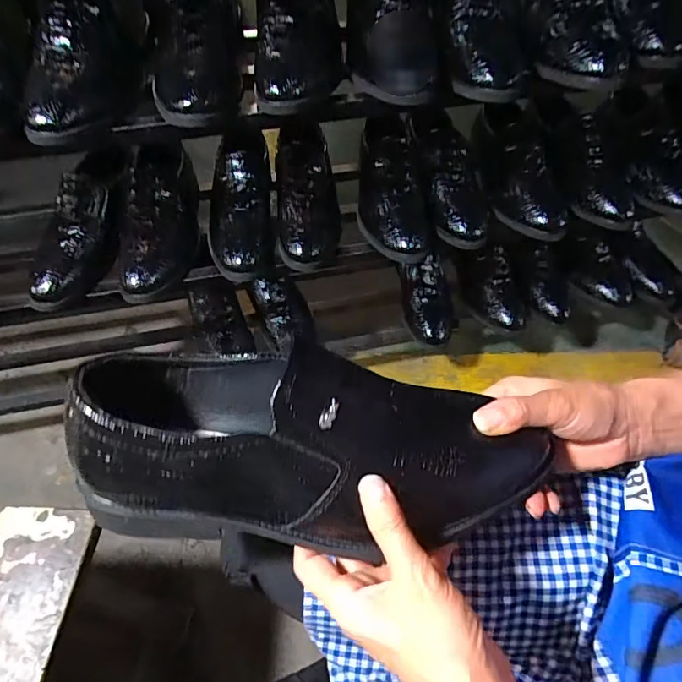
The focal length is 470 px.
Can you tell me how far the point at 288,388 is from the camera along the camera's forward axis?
9.71 inches

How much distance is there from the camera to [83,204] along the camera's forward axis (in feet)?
1.99

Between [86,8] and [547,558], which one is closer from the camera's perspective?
[547,558]

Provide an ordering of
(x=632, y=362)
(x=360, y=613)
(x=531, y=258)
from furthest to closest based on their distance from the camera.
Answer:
1. (x=632, y=362)
2. (x=531, y=258)
3. (x=360, y=613)

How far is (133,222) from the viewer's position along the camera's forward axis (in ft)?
2.01

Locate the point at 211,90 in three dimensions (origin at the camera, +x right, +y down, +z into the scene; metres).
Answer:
(-0.125, -0.243, 0.452)

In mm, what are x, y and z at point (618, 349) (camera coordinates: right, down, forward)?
(584, 17, 992)

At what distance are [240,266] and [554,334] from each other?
70.1 cm

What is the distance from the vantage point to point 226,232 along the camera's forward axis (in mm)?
626

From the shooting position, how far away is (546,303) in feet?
2.79

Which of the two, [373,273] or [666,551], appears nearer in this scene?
[666,551]

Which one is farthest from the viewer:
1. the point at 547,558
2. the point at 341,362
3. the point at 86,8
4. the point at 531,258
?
the point at 531,258

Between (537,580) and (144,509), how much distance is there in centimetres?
26.3

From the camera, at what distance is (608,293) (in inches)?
34.45

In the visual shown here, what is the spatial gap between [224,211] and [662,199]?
2.107 feet

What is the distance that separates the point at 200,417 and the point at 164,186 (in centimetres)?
43.8

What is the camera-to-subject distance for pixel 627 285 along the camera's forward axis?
88.7cm

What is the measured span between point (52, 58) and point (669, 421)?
59.3 centimetres

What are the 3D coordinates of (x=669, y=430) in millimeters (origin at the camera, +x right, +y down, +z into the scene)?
(216, 59, 311)

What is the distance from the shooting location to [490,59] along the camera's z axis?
0.48m

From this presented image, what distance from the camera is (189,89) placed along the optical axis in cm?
43.7

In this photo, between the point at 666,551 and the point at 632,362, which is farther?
the point at 632,362

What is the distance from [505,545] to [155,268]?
0.51 meters
